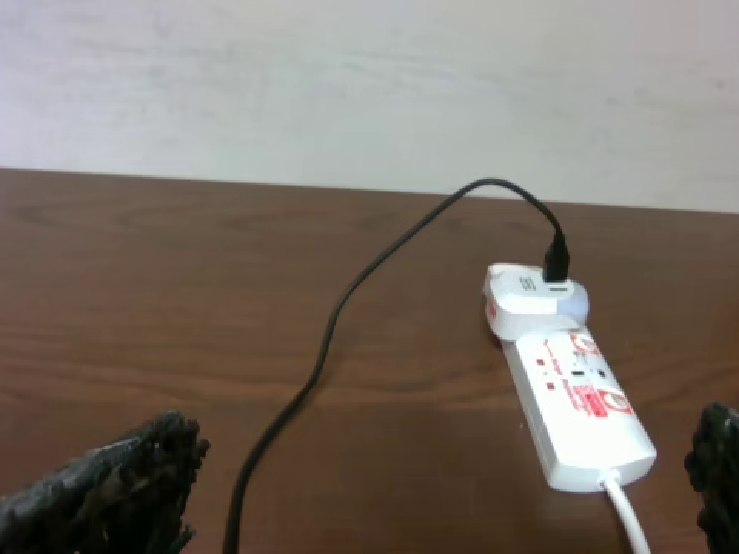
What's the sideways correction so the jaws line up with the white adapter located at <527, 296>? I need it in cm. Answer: right: 6.3
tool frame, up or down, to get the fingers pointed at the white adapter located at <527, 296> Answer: down
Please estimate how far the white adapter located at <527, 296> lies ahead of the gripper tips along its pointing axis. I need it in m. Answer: 0.235
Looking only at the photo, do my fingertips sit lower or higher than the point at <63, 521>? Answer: higher
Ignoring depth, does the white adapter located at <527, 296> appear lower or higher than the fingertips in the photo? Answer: higher
